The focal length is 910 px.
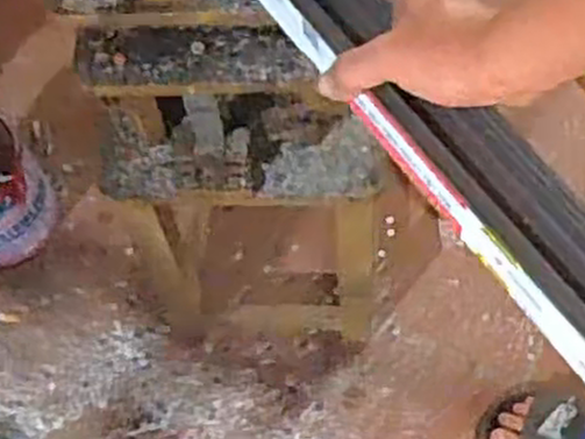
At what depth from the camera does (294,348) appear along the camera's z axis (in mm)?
1261

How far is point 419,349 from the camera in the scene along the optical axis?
124.0cm

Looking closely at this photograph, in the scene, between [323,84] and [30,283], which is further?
[30,283]

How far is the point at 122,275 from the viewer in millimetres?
1315

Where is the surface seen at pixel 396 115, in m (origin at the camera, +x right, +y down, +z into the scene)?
(0.062, -0.062, 0.549)

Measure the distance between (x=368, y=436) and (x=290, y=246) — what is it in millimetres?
295

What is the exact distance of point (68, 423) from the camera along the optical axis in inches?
48.56

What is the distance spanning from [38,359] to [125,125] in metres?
0.505

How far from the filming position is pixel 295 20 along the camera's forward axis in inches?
23.54

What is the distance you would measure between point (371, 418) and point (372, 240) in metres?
0.261

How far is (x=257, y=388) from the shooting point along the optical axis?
123.7 centimetres

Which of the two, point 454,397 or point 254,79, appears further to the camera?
point 454,397

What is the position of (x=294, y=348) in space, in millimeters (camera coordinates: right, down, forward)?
(3, 180, 1261)

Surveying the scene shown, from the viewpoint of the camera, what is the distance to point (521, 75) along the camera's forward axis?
19.05 inches

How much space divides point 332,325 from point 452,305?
170 mm

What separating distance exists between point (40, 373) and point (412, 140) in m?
0.871

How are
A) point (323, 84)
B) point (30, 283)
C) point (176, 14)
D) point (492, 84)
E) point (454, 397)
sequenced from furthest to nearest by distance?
point (30, 283) → point (454, 397) → point (176, 14) → point (323, 84) → point (492, 84)

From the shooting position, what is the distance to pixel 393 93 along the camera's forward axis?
0.554m

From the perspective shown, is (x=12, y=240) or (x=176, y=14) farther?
(x=12, y=240)

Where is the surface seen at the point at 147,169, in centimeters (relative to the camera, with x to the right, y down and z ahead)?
(-14.1, -4.8, 88.4)

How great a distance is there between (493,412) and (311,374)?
248 mm

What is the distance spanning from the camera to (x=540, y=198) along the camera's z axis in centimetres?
53.1

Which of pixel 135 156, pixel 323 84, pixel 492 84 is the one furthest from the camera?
pixel 135 156
